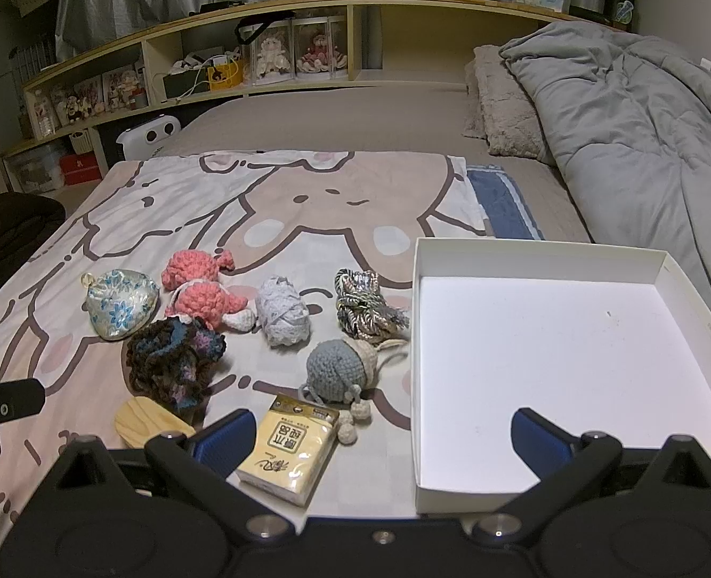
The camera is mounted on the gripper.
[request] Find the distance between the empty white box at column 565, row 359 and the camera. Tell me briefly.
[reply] 0.329m or so.
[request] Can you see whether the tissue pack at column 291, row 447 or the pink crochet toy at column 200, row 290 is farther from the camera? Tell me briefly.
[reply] I think the pink crochet toy.
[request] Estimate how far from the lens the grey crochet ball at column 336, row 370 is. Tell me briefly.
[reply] About 0.297m.
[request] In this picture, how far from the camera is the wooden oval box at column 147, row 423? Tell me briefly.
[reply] Roughly 0.277m from the viewpoint.
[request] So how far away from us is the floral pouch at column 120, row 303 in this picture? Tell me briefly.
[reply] Depth: 0.380m.
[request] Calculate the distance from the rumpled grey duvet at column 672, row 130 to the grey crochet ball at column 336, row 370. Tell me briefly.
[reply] 0.682m or so.
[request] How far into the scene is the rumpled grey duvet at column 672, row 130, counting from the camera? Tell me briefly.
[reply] Depth: 0.486m.
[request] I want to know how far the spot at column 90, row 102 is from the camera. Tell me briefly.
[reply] Looks like 1.233m.
